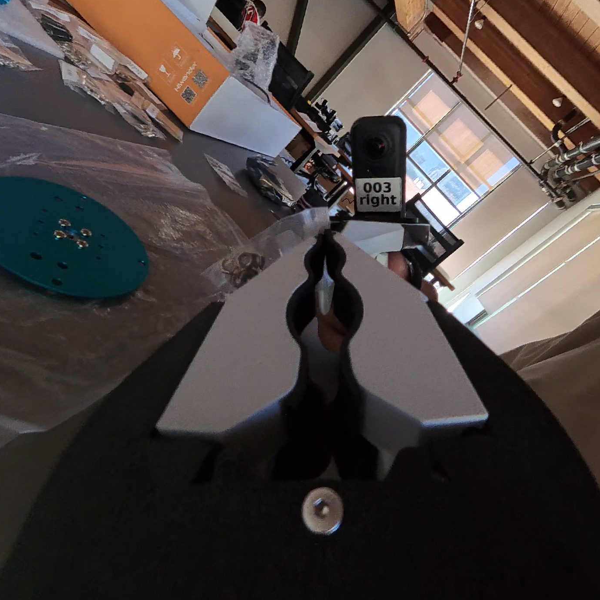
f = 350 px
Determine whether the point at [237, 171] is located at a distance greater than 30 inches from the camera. no
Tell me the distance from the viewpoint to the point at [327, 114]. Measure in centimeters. roughly 412.7 centimeters
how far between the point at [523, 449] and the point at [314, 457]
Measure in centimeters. roughly 16.7 centimeters
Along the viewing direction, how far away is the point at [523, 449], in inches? roughly 2.4 inches
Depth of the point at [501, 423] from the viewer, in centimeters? roughly 6.5 centimeters
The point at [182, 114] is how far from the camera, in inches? roughly 16.9 inches
